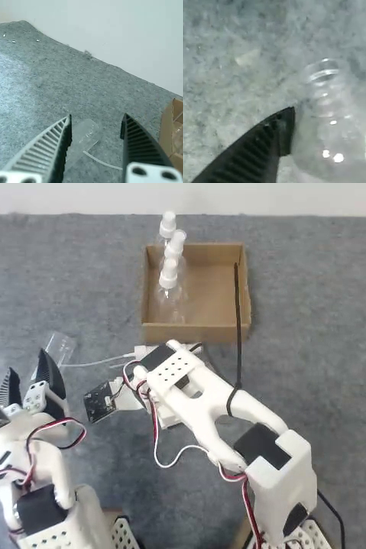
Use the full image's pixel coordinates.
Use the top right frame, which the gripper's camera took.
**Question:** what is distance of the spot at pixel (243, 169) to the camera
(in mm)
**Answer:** 97 mm

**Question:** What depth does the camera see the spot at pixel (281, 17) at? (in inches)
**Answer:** 4.4 in

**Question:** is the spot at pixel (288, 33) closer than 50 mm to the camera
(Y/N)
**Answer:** N

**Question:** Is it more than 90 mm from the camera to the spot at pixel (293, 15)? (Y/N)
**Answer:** Y

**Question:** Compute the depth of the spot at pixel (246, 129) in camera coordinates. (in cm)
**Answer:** 13.9 cm

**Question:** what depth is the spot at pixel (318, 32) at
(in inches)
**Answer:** 4.4 in

